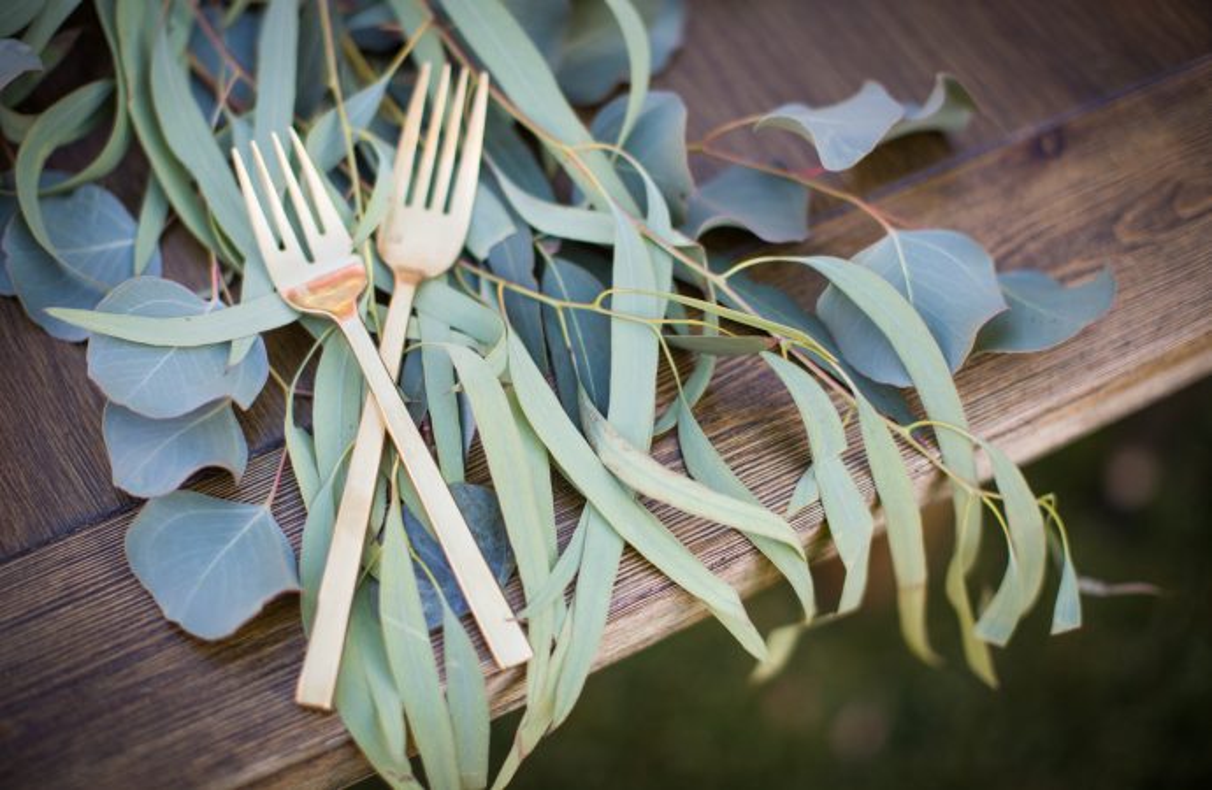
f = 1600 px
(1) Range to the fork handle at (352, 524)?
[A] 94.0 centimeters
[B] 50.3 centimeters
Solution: B
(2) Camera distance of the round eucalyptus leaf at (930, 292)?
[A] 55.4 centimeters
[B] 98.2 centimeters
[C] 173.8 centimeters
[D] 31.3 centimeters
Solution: A
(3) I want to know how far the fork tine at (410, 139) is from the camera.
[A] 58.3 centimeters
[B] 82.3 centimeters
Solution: A
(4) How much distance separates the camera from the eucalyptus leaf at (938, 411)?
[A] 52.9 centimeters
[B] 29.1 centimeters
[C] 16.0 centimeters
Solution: A
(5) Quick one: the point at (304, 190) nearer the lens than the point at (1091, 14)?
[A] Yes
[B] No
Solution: A
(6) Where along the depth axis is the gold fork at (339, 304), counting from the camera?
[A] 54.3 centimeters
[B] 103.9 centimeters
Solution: A
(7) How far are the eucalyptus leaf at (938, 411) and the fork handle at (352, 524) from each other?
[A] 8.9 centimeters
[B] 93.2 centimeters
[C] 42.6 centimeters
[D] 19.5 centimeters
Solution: D
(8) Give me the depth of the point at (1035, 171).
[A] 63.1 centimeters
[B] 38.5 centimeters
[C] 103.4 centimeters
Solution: A
